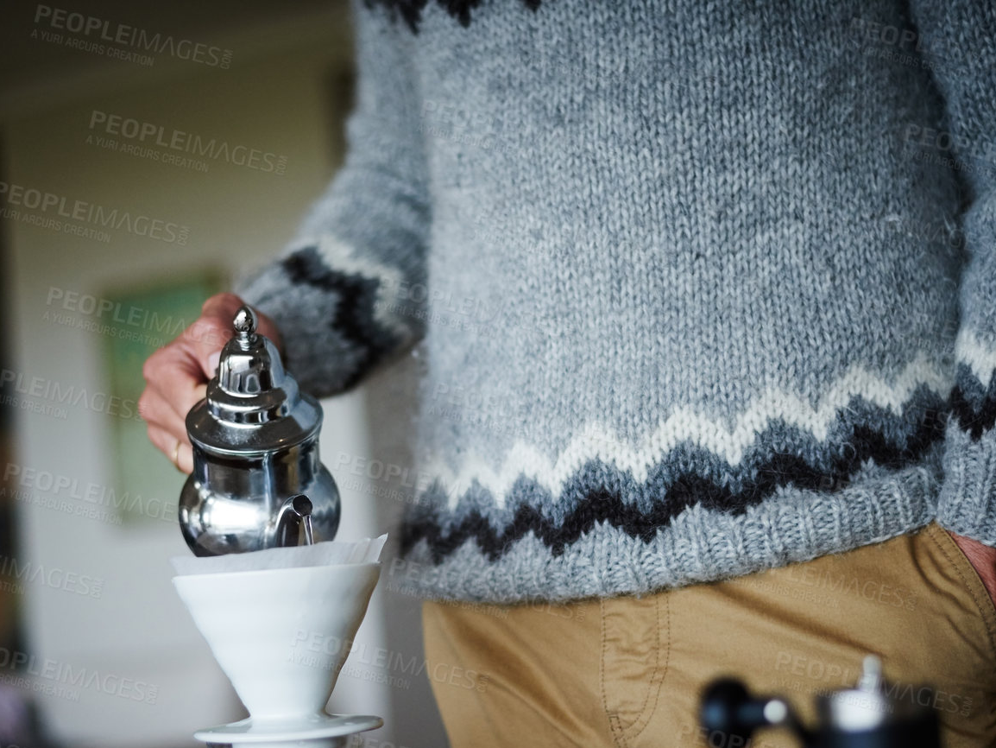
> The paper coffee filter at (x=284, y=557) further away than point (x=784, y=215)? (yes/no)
no
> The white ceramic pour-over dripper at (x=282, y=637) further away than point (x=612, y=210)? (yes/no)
no
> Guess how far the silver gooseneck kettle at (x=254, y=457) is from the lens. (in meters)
It's 0.960 m away.
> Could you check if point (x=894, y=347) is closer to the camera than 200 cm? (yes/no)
yes
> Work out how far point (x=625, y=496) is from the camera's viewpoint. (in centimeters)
103.0 cm.
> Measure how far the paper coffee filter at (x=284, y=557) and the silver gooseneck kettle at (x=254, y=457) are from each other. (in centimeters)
Around 9.1 cm, point to point.
